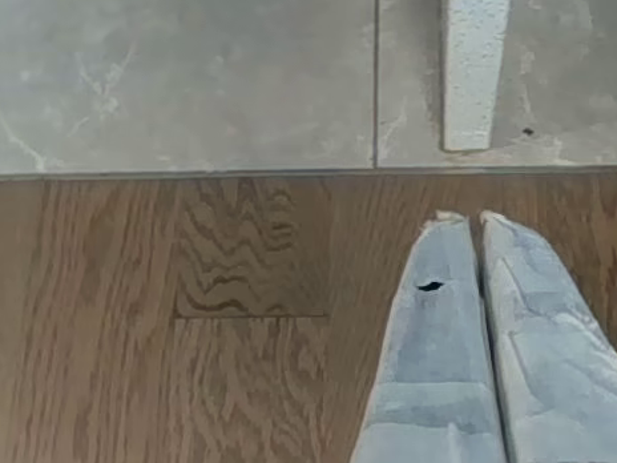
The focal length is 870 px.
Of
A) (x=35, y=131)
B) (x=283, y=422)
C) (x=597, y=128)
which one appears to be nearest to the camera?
(x=283, y=422)

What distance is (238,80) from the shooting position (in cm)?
83.6

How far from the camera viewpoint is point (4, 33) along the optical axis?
88.7 cm

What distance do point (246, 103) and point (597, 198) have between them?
334mm

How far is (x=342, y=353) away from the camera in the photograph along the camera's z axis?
720 mm

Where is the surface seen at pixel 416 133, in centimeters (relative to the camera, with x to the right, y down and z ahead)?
(10.0, -8.8, 79.2)

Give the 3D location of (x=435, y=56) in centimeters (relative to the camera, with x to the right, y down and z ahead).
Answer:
(12.1, -16.4, 82.2)

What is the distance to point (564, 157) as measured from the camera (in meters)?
0.764

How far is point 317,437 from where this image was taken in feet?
2.281

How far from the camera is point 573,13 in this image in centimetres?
81.9

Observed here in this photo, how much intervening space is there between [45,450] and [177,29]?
41.1 cm

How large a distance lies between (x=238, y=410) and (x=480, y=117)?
31.5 cm

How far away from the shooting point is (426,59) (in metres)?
0.821

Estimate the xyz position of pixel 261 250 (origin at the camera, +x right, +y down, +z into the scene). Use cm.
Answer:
(-4.0, 1.9, 76.5)

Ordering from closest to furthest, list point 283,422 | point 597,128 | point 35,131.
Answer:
1. point 283,422
2. point 597,128
3. point 35,131

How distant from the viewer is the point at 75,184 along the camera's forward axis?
31.97 inches

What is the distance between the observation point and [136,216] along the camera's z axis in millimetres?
792

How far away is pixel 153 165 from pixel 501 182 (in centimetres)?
31.6

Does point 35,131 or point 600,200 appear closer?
point 600,200

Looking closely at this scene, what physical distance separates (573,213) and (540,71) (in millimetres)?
146

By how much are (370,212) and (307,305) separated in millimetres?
101

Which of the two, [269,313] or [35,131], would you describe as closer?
[269,313]
